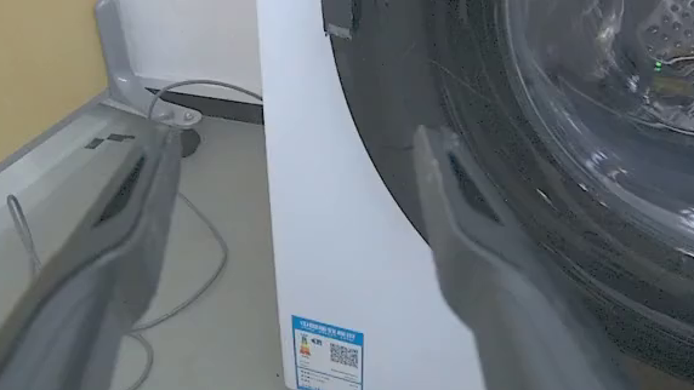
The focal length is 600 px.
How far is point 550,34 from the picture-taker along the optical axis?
37.7 centimetres

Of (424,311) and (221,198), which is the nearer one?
(424,311)

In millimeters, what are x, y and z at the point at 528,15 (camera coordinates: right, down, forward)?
(112, -112, 366)

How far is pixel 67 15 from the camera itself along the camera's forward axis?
0.922 m

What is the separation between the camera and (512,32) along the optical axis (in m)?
0.369

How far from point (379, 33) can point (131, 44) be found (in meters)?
0.867

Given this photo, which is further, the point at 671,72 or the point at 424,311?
the point at 424,311

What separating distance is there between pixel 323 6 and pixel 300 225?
0.682 feet

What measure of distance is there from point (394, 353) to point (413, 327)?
41 mm

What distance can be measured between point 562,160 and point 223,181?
2.201 feet

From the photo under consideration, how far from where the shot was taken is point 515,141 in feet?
1.302

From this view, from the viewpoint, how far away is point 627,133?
1.348ft

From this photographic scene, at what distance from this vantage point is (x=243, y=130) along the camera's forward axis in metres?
1.103

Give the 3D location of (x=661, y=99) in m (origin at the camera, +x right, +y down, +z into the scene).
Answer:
(0.208, -0.064, 0.400)

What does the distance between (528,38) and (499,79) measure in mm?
32

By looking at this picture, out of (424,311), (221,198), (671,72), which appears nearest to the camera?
(671,72)

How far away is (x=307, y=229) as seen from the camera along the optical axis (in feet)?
1.620

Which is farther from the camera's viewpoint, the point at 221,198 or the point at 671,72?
the point at 221,198

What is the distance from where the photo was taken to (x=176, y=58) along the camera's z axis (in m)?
1.071

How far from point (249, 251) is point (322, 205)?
400 mm

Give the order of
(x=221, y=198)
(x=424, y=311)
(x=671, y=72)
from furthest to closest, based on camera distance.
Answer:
(x=221, y=198), (x=424, y=311), (x=671, y=72)

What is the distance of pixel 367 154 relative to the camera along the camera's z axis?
0.433 meters

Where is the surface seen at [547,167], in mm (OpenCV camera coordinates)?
(131, -19, 403)
